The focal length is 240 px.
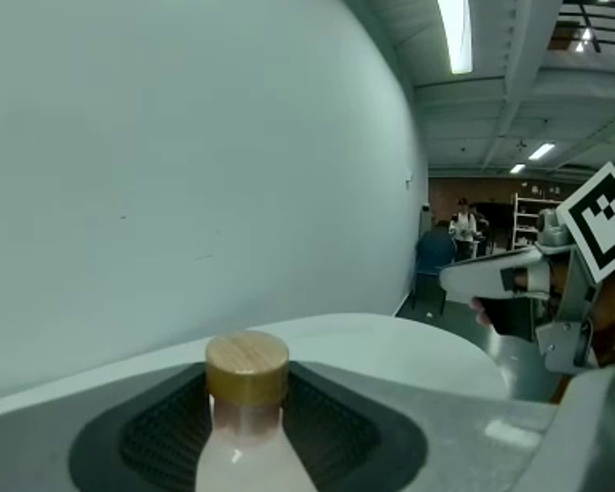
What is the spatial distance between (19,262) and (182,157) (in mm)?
317

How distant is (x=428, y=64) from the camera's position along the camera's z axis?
6.758 ft

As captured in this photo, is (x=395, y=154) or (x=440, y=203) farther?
(x=440, y=203)

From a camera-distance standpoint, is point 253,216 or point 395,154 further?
point 395,154

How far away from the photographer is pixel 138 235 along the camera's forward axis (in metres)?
0.324

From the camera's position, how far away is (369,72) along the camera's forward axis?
123.2cm

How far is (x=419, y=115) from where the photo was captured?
8.888 ft

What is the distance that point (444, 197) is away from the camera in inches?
206.46

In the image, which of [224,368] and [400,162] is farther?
[400,162]

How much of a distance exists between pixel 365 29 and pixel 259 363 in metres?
1.804

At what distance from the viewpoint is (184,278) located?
40.9cm

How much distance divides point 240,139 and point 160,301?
1.251 feet

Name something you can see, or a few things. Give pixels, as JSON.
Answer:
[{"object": "small bottle", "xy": [251, 488]}]

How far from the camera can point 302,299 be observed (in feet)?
2.571

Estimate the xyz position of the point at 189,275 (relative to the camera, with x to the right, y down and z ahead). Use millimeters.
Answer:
(-221, 58, 418)

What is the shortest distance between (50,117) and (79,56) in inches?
4.41

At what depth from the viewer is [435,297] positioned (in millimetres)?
2651

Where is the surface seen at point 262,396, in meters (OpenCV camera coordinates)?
(-0.014, 0.056, 0.081)
